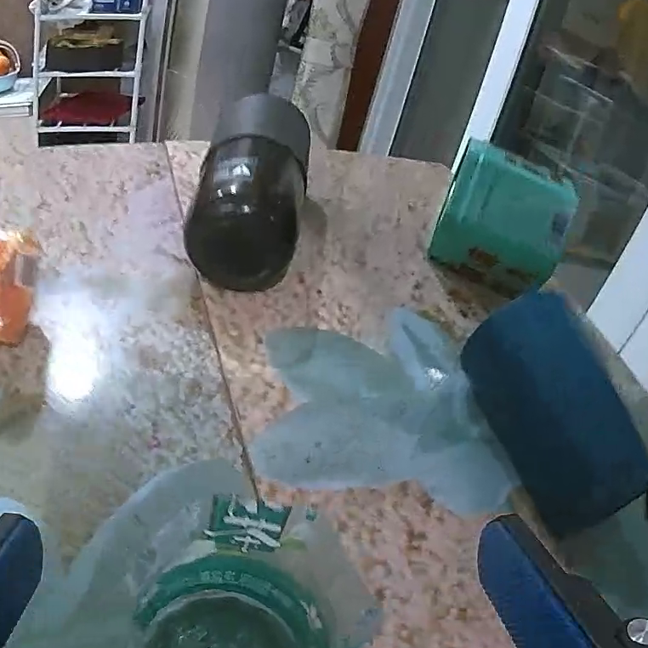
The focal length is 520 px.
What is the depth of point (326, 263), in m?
0.35
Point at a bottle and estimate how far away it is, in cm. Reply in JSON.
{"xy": [252, 187], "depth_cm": 27.7}
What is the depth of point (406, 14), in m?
1.19
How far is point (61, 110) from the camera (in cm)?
141.4
